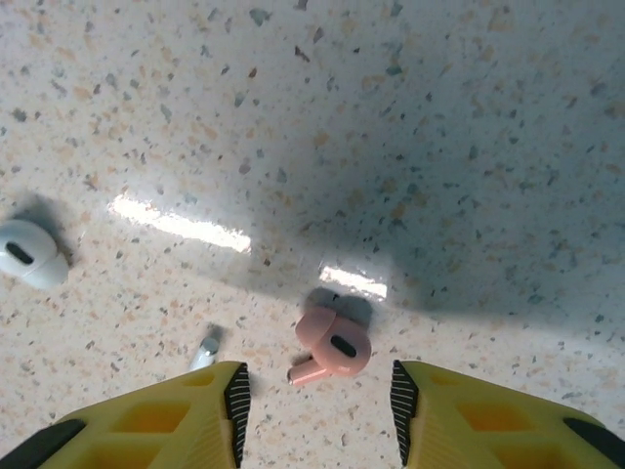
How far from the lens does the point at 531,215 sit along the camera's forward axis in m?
0.09

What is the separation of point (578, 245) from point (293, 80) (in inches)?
3.15

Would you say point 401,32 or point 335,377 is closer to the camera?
point 401,32

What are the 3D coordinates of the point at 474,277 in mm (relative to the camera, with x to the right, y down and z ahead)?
(43, 11, 101)

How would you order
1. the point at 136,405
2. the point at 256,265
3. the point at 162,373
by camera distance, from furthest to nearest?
the point at 162,373 > the point at 256,265 > the point at 136,405

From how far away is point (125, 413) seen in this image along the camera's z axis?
2.58 inches

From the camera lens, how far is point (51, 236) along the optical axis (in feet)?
0.38

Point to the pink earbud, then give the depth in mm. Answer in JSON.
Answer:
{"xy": [333, 349], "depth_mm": 106}

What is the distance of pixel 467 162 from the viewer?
0.293 ft

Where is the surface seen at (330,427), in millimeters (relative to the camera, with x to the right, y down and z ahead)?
(6, 66, 132)

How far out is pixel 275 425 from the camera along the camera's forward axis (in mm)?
136

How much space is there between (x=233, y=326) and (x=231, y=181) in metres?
0.05

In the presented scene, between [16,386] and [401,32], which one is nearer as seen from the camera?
[401,32]

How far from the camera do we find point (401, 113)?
8.7cm

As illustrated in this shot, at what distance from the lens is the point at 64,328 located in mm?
131

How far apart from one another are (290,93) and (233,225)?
0.04 meters

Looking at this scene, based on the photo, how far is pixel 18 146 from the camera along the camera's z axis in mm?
105

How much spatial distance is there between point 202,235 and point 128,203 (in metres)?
0.02
